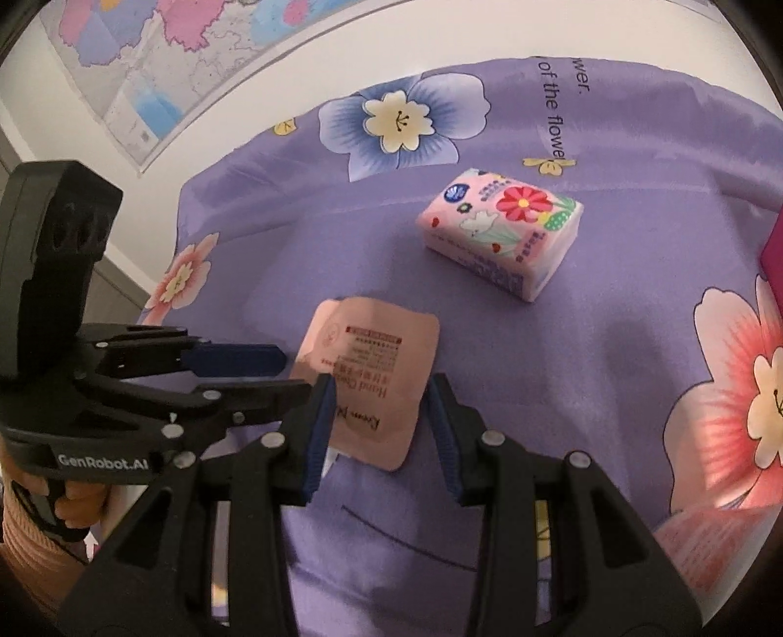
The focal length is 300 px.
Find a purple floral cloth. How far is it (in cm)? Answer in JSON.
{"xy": [612, 373], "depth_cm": 9.5}
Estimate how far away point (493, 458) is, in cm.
6.8
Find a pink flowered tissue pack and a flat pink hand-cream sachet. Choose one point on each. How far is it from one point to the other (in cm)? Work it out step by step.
Pink flowered tissue pack: pixel (499, 231), depth ≈ 12.5 cm
Flat pink hand-cream sachet: pixel (377, 358), depth ≈ 13.0 cm
Difference in the image plane ≈ 7.9 cm
Depth difference = 13.0 - 12.5 = 0.5 cm
Distance = √(difference in the image plane² + depth difference²) = √(7.9² + 0.5²) = 7.9 cm
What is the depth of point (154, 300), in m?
0.324
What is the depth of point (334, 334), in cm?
14.4
